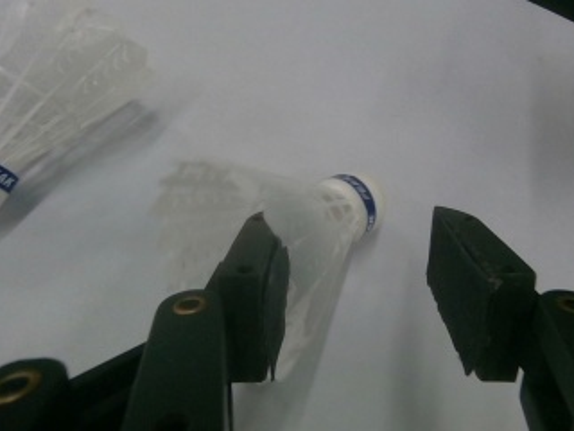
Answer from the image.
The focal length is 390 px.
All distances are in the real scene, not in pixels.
Euclidean distance pixel [499, 70] to pixel [504, 128]: 5.6 centimetres
Euclidean distance pixel [225, 164] to pixel [203, 349]: 11.3 centimetres
Euclidean distance pixel [478, 87] to pixel [205, 162]: 17.5 centimetres
pixel [504, 128] vs pixel [203, 349] depth delta: 15.3 centimetres
depth to pixel [478, 87]: 23.0 centimetres
distant one of pixel [499, 70], pixel [225, 164]: Pixel [499, 70]
